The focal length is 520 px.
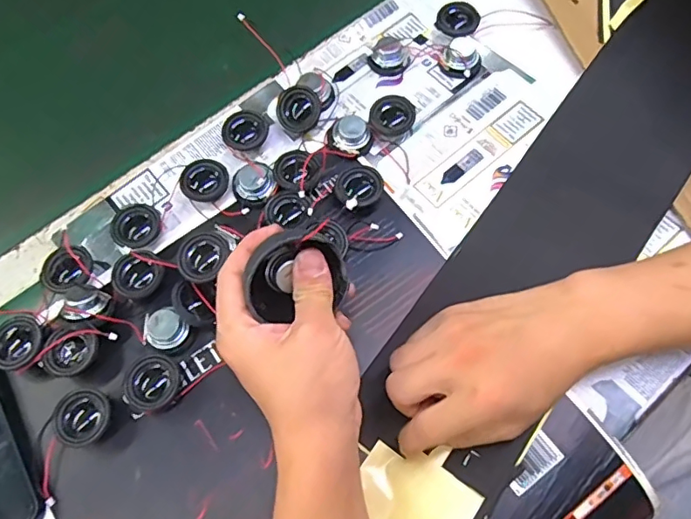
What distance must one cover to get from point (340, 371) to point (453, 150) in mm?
223

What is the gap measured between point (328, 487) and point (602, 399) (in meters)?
0.191

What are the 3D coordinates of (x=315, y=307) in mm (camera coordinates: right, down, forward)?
(-17, 27, 288)

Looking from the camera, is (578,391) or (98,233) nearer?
(578,391)

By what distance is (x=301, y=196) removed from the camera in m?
0.389

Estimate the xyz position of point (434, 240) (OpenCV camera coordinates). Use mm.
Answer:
(67, -14, 393)

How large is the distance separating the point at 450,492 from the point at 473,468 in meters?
0.021

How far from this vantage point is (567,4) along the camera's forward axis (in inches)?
18.26

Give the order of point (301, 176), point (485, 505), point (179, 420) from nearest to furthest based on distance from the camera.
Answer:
point (485, 505)
point (179, 420)
point (301, 176)

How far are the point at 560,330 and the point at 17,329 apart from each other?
0.357 metres

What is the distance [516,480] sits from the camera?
12.84 inches

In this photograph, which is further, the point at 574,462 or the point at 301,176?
the point at 301,176

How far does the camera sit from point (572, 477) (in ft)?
1.063

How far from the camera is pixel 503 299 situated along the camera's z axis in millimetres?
333

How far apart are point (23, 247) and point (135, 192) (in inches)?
3.69

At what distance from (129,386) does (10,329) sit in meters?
0.100

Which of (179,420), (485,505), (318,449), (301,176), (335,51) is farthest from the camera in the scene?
(335,51)

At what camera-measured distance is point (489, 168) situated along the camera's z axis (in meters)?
0.416

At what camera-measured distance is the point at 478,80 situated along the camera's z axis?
445 mm

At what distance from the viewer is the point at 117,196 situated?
413mm

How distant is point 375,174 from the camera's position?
1.302ft

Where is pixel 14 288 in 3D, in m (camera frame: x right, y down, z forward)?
(-0.247, 0.022, 0.391)

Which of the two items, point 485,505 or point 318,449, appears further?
point 485,505
